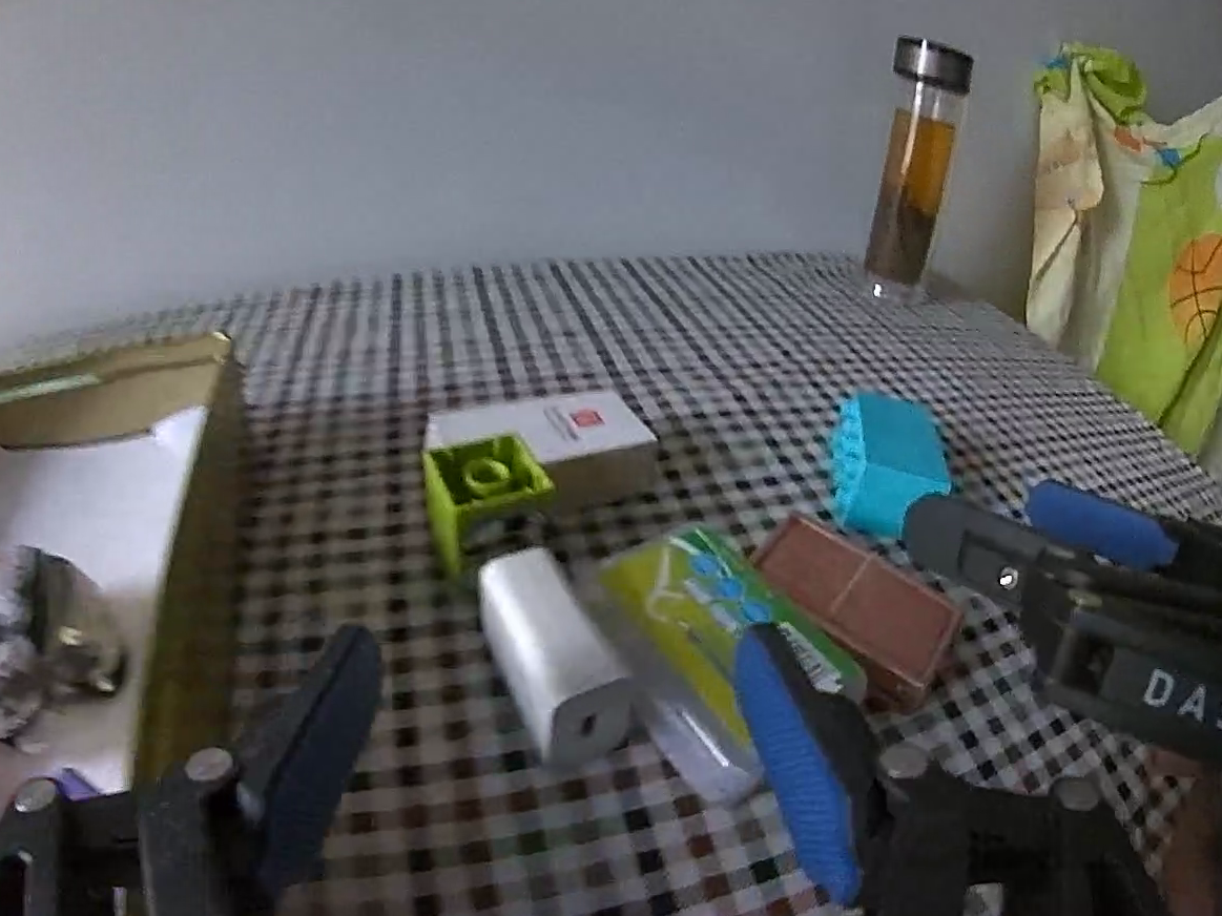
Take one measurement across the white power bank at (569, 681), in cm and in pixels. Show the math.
Physical size ≈ 5.9 cm
Endpoints: (513, 552), (602, 758)
Size in pixels = sqrt((602 - 513)^2 + (758 - 552)^2) = 224 px
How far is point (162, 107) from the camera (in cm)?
30.9
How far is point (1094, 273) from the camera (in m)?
0.503
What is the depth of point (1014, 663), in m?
0.180
